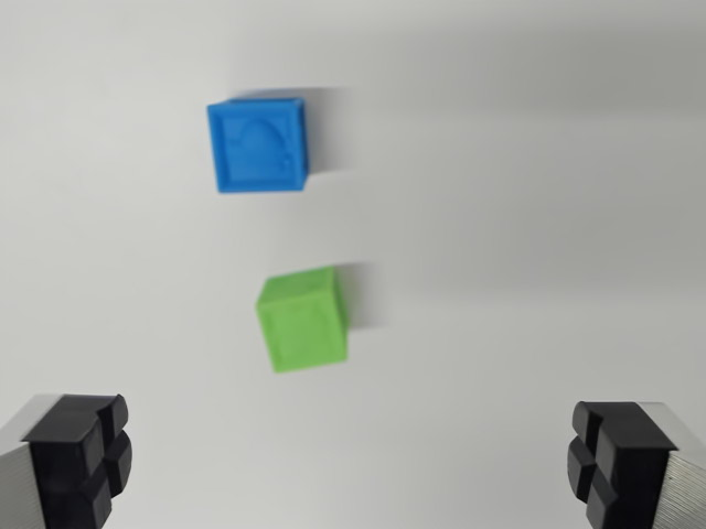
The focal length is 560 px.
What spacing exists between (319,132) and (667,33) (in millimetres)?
242

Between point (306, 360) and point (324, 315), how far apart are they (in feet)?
0.12

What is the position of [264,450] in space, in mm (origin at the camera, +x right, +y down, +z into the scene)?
(-84, 158, 481)

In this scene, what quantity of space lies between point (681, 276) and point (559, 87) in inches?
6.95

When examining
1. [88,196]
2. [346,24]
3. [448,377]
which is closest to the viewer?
[346,24]

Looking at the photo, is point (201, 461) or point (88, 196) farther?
point (201, 461)

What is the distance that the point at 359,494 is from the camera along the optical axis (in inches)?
19.62

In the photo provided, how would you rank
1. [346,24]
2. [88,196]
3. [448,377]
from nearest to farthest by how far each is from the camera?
[346,24], [88,196], [448,377]

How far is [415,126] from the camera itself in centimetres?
39.2

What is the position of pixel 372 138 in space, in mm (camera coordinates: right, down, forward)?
(7, -90, 394)

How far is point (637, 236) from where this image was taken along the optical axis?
421 millimetres

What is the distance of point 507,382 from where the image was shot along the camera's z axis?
462 mm

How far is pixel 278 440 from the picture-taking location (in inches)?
18.82

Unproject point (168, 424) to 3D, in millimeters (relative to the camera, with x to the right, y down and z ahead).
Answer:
(-162, 133, 471)

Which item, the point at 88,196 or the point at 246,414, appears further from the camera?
the point at 246,414

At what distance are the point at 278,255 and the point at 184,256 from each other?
2.77 inches

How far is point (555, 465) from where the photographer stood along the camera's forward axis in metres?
0.49

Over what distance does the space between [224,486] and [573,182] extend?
1.259ft

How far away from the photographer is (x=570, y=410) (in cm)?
47.2

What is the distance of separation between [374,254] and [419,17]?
0.17 m

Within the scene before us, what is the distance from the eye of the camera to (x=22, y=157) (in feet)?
1.30

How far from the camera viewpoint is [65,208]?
409 mm
